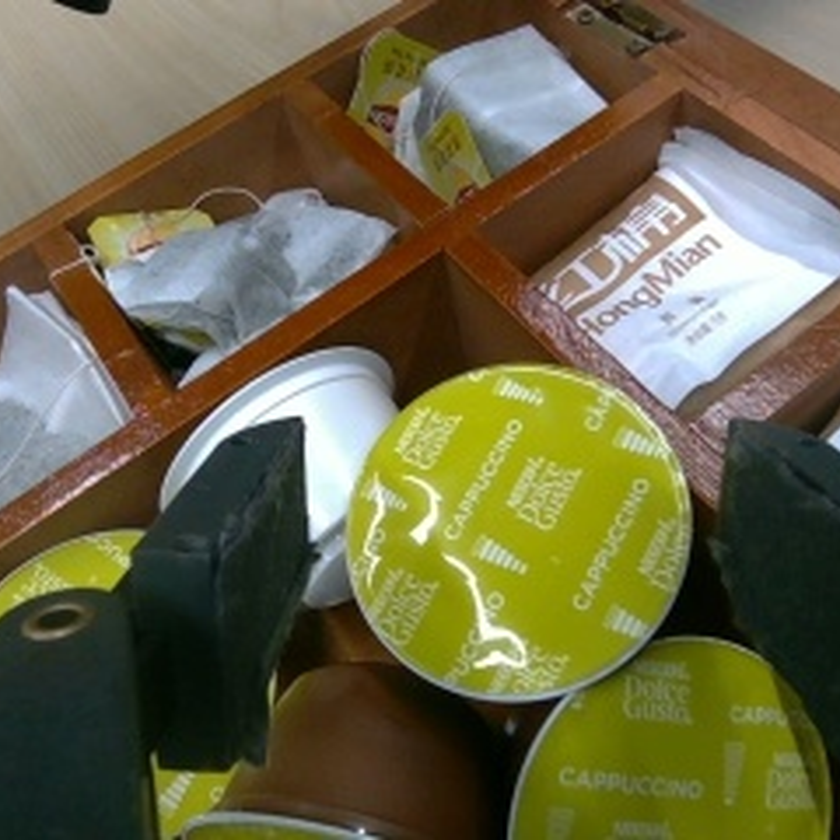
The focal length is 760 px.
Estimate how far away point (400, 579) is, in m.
0.117
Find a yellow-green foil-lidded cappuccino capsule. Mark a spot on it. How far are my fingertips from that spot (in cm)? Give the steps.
Where the fingertips would meet: at (506, 464), depth ≈ 11.2 cm
Yellow-green foil-lidded cappuccino capsule: at (516, 526), depth ≈ 11.6 cm
Ahead = object depth - fingertip depth = 11.6 - 11.2 = 0.4 cm
Right of the fingertips ≈ 0.2 cm
Down from the fingertips ≈ 1.0 cm
Straight-line distance = √(ahead² + right² + down²) = √(0.4² + 0.2² + 1.0²) = 1.1 cm
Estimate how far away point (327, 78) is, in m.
0.178
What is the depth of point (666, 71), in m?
0.160
